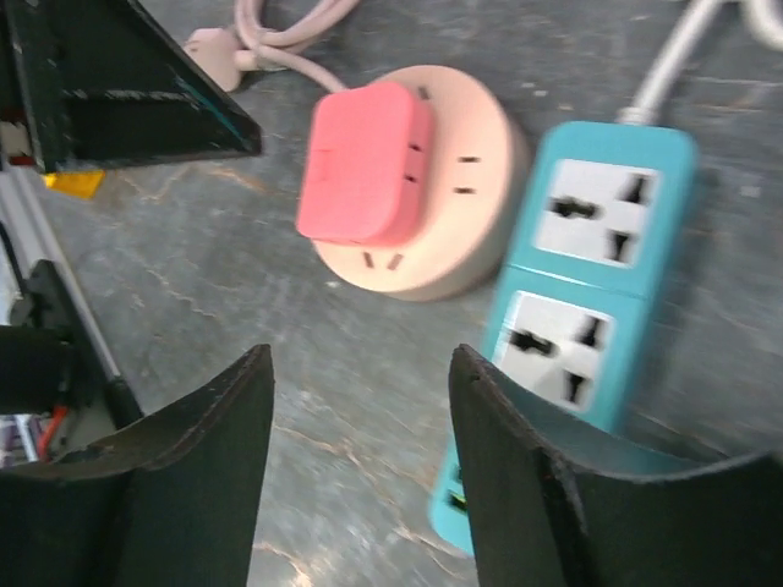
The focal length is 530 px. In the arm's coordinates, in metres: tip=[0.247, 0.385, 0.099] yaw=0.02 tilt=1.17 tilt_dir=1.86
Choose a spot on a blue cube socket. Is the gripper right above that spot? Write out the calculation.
Blue cube socket: pixel (604, 204)
Spot straight below the gripper: (479, 371)
Error right in the image ≈ 0.060 m
Error up in the image ≈ 0.052 m
Image right, in the arm's axes = (cos(yaw), sin(yaw)) = (cos(0.02), sin(0.02)) = (1.000, 0.020)
Image up, in the arm's axes = (-sin(yaw), cos(yaw)) = (-0.020, 1.000)
Move = error right · image right + error up · image up = 0.060 · (1.000, 0.020) + 0.052 · (-0.020, 1.000) = (0.059, 0.053) m
Goal = tip + move = (0.247, 0.385) + (0.059, 0.053) = (0.306, 0.438) m
Length of the move = √(0.059² + 0.053²) = 0.079 m
Lined up (within 0.02 m)? 0.079 ≥ 0.02, so no
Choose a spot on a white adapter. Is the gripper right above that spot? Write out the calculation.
White adapter: pixel (421, 269)
Spot straight below the gripper: (479, 371)
Error right in the image ≈ -0.010 m
Error up in the image ≈ 0.039 m
Image right, in the arm's axes = (cos(yaw), sin(yaw)) = (cos(0.02), sin(0.02)) = (1.000, 0.020)
Image up, in the arm's axes = (-sin(yaw), cos(yaw)) = (-0.020, 1.000)
Move = error right · image right + error up · image up = -0.010 · (1.000, 0.020) + 0.039 · (-0.020, 1.000) = (-0.011, 0.039) m
Goal = tip + move = (0.247, 0.385) + (-0.011, 0.039) = (0.236, 0.424) m
Length of the move = √((-0.011)² + 0.039²) = 0.041 m
Lined up (within 0.02 m)? 0.041 ≥ 0.02, so no
